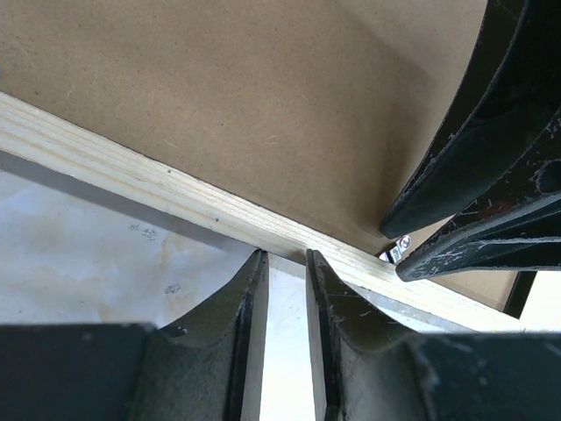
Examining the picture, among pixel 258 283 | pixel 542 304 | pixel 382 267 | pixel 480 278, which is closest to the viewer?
pixel 258 283

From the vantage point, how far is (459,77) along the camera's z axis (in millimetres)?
187

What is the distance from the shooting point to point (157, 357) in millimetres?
43

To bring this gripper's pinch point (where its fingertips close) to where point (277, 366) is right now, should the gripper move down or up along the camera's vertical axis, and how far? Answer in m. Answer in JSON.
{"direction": "down", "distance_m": 0.054}

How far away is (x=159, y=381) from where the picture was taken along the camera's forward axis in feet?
0.151

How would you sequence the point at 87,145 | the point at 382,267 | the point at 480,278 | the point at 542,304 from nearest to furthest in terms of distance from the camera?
the point at 87,145
the point at 382,267
the point at 480,278
the point at 542,304

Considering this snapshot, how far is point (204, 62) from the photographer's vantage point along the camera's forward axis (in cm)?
13.5

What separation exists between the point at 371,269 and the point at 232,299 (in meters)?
0.088

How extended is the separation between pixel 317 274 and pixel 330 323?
0.082 ft

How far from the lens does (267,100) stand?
0.146 m

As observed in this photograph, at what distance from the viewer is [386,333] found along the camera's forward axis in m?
0.071

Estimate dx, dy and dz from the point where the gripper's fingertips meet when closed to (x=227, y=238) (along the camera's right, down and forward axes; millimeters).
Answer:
(-24, -8, 9)

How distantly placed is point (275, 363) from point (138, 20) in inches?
5.91

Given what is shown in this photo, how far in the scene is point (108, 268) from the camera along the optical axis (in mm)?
140

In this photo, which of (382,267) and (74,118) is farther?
(382,267)

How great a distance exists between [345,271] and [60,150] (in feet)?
0.372

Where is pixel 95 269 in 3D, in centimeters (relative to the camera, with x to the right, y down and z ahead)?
(-6.7, 2.2, 13.8)

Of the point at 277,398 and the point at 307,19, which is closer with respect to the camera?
the point at 307,19

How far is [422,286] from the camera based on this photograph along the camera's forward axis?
18.2 centimetres

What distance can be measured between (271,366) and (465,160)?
122 millimetres

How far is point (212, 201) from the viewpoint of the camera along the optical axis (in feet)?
0.431

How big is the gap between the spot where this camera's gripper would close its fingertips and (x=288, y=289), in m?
0.030

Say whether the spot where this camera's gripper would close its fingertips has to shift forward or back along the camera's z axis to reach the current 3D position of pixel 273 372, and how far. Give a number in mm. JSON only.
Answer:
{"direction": "forward", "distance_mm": 27}

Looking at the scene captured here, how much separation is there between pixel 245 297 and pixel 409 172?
116mm

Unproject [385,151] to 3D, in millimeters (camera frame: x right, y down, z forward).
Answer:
(48, -27, 174)

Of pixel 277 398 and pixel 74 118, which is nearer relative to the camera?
pixel 74 118

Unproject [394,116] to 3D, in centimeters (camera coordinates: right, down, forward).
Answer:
(5.3, -4.3, 17.3)
